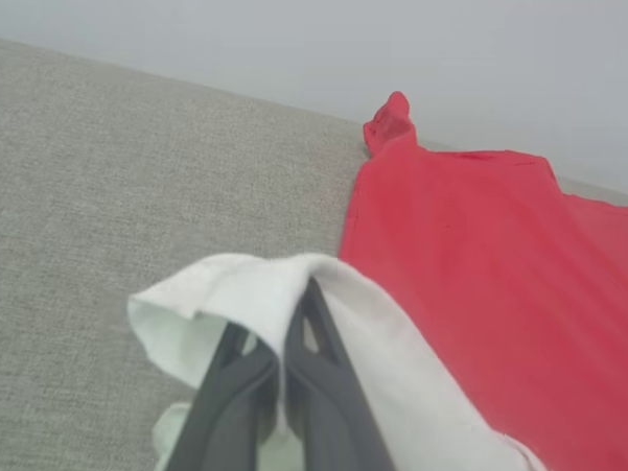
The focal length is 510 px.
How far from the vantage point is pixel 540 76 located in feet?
1.987

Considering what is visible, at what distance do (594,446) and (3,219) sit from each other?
0.270 meters

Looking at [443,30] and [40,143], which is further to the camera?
[443,30]

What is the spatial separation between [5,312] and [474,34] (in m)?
0.546

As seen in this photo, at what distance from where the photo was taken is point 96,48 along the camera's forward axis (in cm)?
56.2

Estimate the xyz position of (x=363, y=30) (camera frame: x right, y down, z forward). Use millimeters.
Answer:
(52, -223, 563)

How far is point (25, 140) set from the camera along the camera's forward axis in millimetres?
268

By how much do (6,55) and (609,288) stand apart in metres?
0.418

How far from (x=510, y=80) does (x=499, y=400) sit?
490 mm

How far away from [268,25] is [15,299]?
44.9cm

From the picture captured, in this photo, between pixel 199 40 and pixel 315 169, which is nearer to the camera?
pixel 315 169

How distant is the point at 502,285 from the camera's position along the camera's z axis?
10.65 inches

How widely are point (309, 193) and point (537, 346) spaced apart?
0.146 metres

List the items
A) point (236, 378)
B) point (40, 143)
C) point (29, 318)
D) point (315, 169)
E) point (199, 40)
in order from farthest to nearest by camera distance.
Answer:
point (199, 40), point (315, 169), point (40, 143), point (29, 318), point (236, 378)

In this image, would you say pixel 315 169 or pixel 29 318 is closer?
pixel 29 318

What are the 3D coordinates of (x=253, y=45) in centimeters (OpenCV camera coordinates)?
(-6.8, -21.0, 56.8)

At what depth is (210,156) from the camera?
0.306 meters

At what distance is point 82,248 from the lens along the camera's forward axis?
21.8 cm

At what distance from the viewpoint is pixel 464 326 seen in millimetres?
241

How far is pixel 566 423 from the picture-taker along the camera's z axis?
0.708ft

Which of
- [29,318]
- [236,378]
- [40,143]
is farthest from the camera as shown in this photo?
[40,143]

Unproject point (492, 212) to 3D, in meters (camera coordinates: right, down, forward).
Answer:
(0.110, -0.014, 0.322)

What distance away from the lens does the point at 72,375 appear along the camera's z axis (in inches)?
6.81
